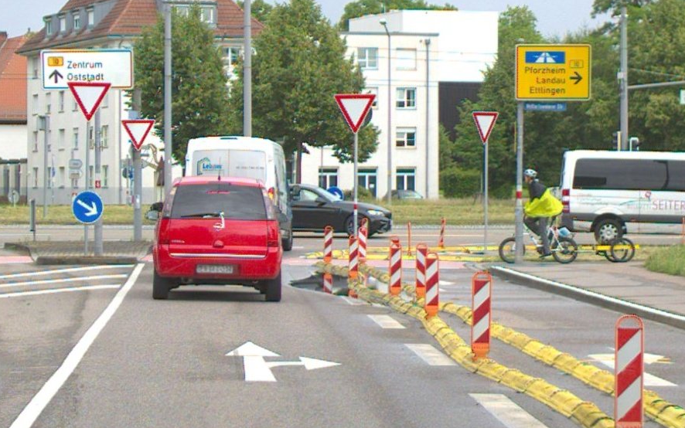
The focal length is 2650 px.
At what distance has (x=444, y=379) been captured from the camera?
2133cm

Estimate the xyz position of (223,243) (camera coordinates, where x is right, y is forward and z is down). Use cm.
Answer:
(-151, 3371, 38)

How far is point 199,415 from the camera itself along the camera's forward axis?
16.8 meters

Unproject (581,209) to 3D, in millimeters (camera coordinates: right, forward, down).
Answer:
(4831, 54059, -80)

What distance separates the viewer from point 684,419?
16834 millimetres

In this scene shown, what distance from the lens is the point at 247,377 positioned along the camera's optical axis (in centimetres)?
2035

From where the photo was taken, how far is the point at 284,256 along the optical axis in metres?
33.8

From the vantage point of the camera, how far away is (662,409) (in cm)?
1762

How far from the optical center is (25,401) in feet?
59.2

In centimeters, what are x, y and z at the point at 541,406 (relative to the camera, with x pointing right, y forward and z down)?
(135, 1811, 130)

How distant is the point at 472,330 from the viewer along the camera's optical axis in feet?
85.4

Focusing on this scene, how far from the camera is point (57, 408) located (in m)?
17.4
